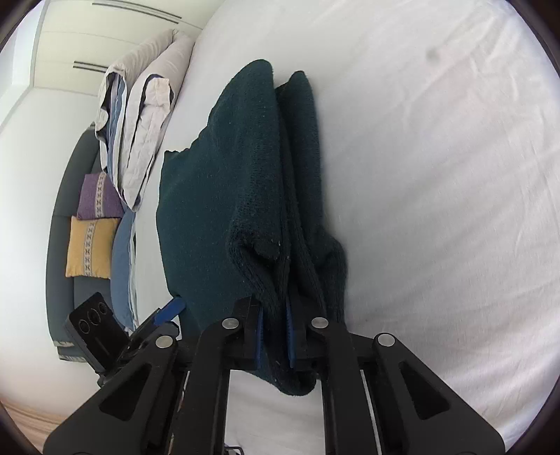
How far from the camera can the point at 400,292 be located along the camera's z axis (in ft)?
0.290

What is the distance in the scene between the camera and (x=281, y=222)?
110 millimetres

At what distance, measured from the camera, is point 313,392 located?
11.3cm

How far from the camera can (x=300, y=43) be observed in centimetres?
16.7

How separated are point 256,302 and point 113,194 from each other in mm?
1527

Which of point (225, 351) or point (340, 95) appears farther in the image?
point (340, 95)

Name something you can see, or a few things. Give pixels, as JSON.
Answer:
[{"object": "garment", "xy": [252, 168]}]

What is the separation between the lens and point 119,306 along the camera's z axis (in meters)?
0.869

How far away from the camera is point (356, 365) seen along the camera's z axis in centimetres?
5.4

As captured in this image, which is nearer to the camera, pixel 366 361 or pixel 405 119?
pixel 366 361

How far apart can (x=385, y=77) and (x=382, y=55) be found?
0.073 feet

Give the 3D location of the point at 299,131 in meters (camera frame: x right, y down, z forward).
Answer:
(0.018, -0.065, 0.141)

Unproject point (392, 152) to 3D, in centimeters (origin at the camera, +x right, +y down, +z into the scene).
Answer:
(6.3, -3.9, 9.8)

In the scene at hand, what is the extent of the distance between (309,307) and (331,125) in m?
0.115

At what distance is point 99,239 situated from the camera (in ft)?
3.390

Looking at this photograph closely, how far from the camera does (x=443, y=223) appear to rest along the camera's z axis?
0.249 feet

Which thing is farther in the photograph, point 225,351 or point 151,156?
point 151,156

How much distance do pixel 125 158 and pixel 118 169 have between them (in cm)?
9.1
